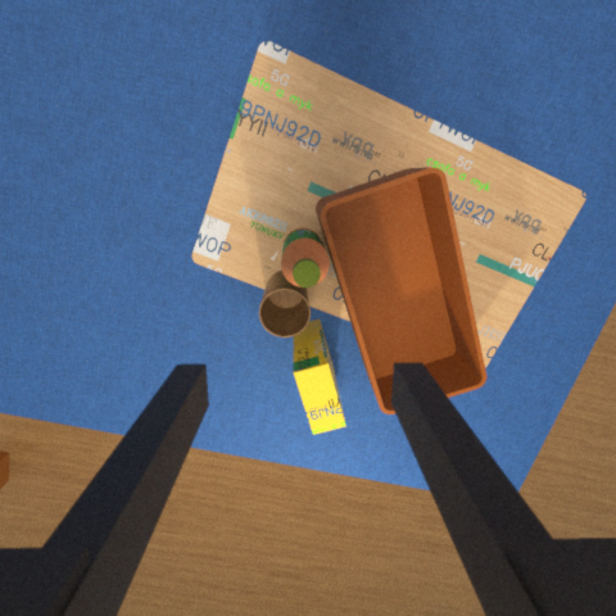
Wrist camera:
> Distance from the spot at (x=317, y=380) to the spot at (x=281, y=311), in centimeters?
15cm
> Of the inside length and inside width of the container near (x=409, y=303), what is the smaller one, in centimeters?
14cm
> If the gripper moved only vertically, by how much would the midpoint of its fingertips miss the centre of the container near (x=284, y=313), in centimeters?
9cm
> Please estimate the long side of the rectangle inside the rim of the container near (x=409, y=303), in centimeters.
30cm
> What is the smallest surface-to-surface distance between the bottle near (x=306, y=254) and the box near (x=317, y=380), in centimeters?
9cm
